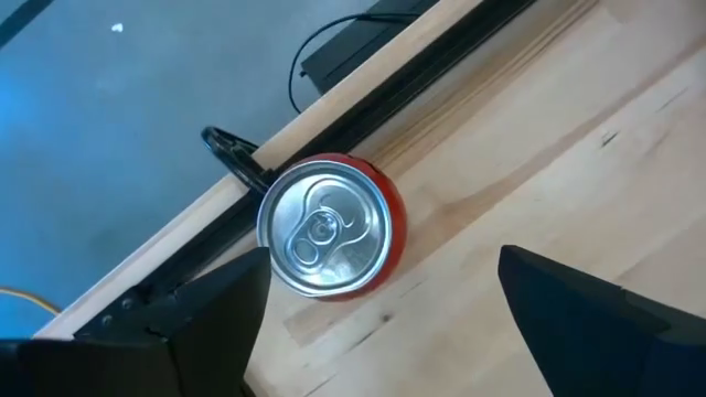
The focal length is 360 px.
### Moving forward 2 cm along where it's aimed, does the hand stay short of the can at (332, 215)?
Yep.

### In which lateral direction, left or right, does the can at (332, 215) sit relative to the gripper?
Pretty sure it's left.

